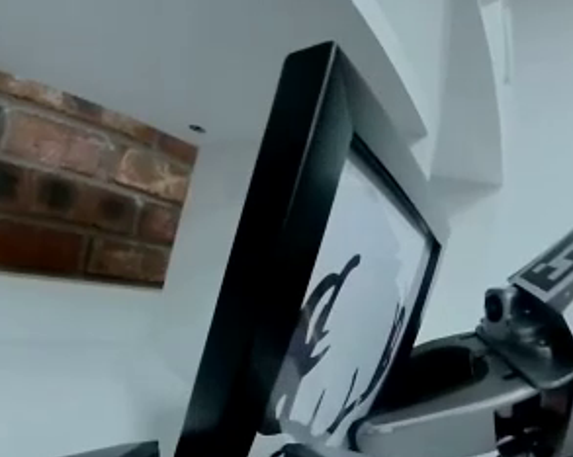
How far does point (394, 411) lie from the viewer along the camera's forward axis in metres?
0.147

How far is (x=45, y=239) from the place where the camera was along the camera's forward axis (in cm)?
27.1

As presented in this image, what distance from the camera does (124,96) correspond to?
0.309m

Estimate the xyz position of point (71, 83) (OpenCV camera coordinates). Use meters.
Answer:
(-0.225, -0.175, 0.269)

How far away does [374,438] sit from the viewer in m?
0.138

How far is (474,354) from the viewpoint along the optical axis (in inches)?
6.56

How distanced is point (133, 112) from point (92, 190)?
11.2 cm

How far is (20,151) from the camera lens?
0.241 metres

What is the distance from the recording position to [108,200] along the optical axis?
32.8 cm

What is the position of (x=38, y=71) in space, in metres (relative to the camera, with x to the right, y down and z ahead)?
(-0.249, -0.185, 0.240)

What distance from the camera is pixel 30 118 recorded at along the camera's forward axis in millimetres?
246

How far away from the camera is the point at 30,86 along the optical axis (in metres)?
0.245

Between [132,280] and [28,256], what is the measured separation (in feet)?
0.458

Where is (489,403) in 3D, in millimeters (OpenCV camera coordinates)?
(106, 80, 120)

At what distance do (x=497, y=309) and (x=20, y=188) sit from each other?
0.436 meters
